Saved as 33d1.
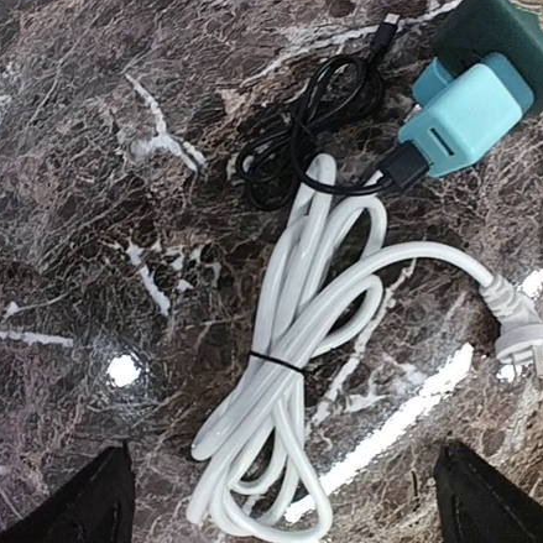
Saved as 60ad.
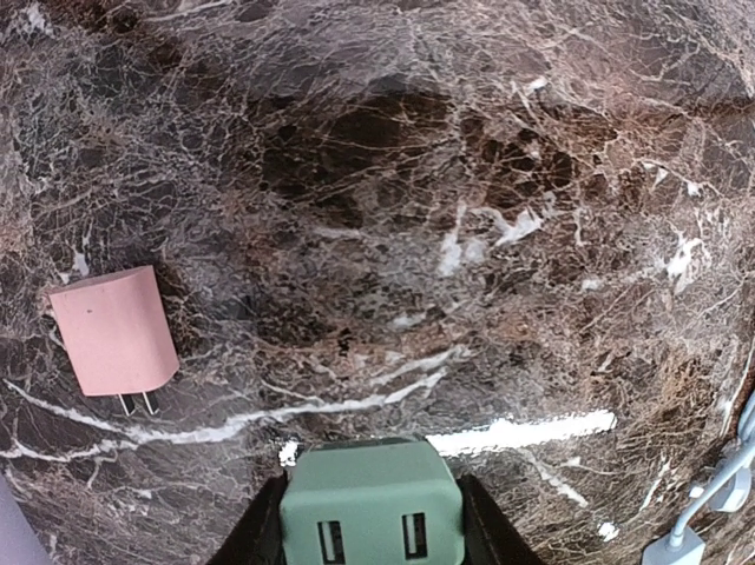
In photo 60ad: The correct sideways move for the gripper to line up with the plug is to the left.
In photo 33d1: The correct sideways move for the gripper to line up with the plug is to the right.
